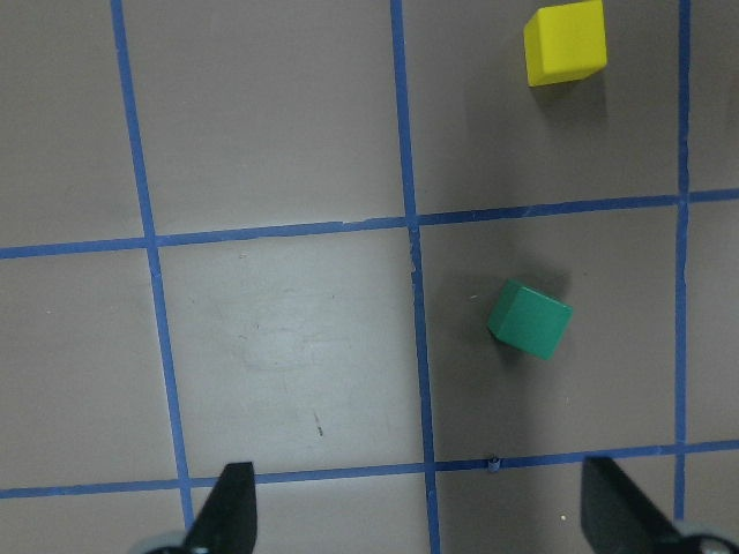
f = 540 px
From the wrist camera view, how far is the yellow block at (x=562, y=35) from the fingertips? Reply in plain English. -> approx 14.8 inches
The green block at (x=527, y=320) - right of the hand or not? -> yes
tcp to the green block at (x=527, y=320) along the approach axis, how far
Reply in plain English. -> 11.3 inches in the pointing direction.
